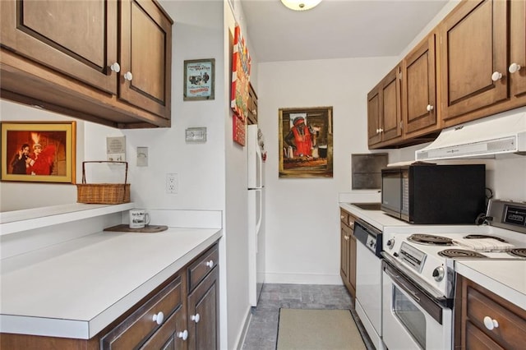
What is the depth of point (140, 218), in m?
1.49
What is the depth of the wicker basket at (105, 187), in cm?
144.2
